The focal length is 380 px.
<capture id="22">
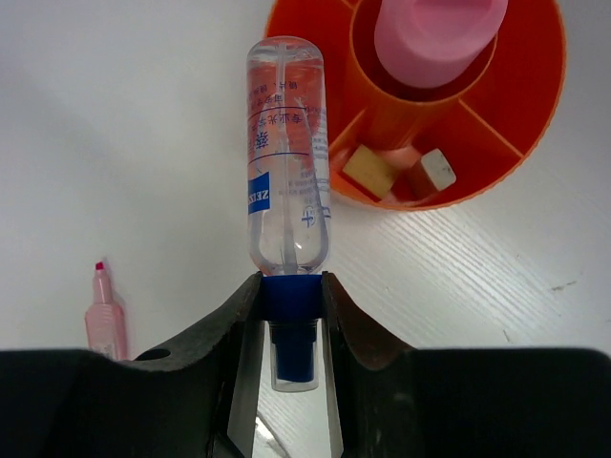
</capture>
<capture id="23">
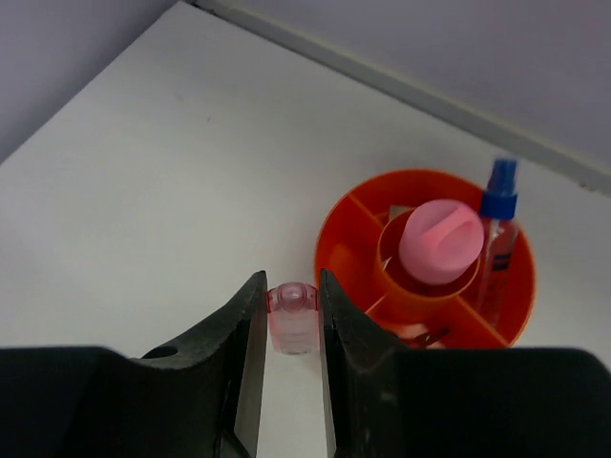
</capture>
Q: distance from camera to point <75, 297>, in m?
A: 0.376
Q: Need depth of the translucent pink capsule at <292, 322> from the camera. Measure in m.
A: 0.138
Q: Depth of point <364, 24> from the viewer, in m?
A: 0.428
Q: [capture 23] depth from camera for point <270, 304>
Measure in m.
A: 0.137
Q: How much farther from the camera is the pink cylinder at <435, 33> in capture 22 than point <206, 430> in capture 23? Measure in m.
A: 0.063
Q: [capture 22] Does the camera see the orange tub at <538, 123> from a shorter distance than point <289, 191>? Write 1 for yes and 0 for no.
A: 0
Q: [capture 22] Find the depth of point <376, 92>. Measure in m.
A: 0.162
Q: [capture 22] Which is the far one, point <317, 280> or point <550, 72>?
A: point <550, 72>
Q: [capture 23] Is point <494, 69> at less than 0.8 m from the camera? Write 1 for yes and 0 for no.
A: 1
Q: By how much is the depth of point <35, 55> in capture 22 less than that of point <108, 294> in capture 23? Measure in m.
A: 0.081
